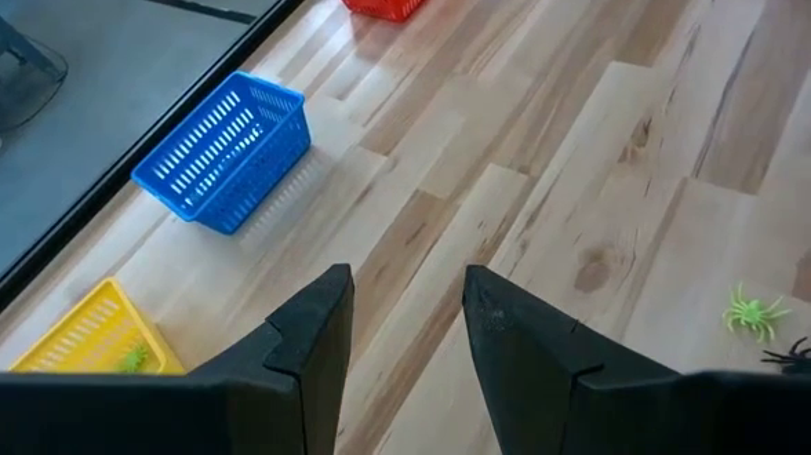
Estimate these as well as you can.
If this image were rotated 180 degrees, on which side of the green spider at <128, 360> would the small yellow-green plastic spider at <748, 312> be, right or left?
(A) left (B) right
(A)
After a quarter turn counterclockwise, is the green spider at <128, 360> above or below the small yellow-green plastic spider at <748, 312>?
(A) above (B) below
(B)
